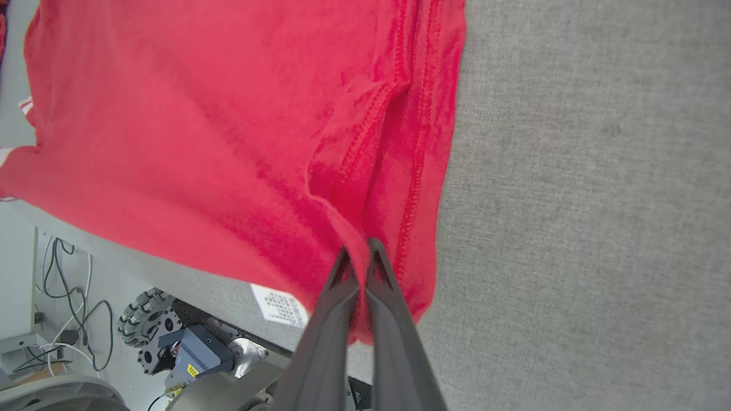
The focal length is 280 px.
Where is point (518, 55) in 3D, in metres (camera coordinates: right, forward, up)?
(0.063, 0.110, 0.061)

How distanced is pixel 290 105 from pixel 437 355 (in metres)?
0.151

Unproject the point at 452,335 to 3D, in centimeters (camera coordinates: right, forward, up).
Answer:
(4.5, 14.1, -6.5)

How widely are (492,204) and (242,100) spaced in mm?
139

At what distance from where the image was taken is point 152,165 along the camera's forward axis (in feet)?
0.600

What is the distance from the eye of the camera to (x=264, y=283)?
0.164m

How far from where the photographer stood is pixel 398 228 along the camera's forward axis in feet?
0.402

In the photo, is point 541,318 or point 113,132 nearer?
point 541,318

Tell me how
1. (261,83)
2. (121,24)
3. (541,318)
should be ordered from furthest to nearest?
1. (121,24)
2. (261,83)
3. (541,318)

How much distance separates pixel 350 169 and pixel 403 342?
0.080 m

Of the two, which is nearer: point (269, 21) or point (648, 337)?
point (648, 337)

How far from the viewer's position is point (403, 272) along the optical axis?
0.401ft

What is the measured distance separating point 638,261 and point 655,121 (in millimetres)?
53

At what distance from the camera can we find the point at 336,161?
128mm

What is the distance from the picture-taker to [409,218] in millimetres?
122

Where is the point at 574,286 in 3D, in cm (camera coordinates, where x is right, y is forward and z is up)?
(8.8, 11.5, -3.4)

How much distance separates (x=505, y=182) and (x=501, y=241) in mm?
26

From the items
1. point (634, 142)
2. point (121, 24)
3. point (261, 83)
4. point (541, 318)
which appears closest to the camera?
point (634, 142)

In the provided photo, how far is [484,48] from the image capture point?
11.5 centimetres

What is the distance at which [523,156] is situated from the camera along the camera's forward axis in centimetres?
11.2

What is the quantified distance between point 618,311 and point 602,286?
1.2cm

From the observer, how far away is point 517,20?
110mm

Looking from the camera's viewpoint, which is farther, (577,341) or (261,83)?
(261,83)
